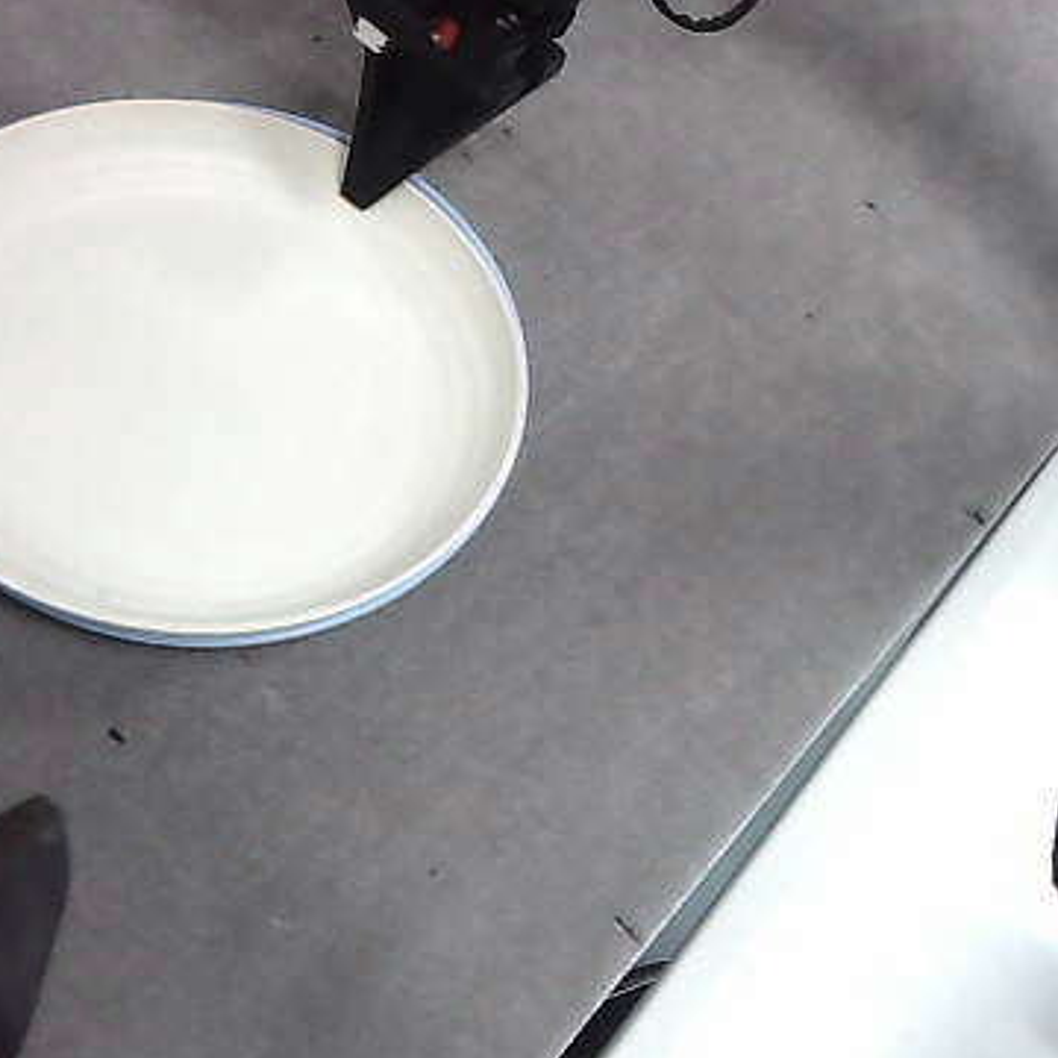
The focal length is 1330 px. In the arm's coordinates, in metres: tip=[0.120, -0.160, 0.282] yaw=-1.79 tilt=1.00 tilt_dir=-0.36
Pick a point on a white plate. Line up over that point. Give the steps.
White plate: pixel (201, 401)
Going straight down, the gripper lands: below the image
Gap right in the image ≈ -0.074 m
Gap up in the image ≈ 0.242 m
Image right, in the arm's axes = (cos(yaw), sin(yaw)) = (cos(-1.79), sin(-1.79)) = (-0.217, -0.976)
Image up, in the arm's axes = (-sin(yaw), cos(yaw)) = (0.976, -0.217)
Move = gap right × image right + gap up × image up = -0.074 × (-0.217, -0.976) + 0.242 × (0.976, -0.217) = (0.252, 0.020) m
Target = tip + move = (0.120, -0.160) + (0.252, 0.020) = (0.372, -0.140) m
Distance to move = √(0.252² + 0.020²) = 0.253 m
Lined up before the move (within 0.02 m)? 0.253 ≥ 0.02, so no
